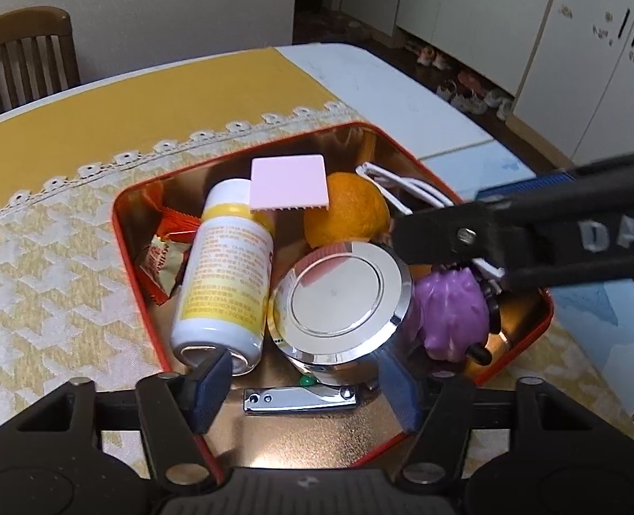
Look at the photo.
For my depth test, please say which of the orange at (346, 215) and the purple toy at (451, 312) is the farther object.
orange
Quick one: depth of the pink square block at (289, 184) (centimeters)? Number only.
21.8
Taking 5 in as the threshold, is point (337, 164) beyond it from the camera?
Yes
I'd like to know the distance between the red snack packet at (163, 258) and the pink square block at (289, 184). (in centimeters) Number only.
8.4
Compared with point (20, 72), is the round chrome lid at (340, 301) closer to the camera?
Yes
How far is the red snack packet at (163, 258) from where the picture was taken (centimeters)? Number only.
22.2
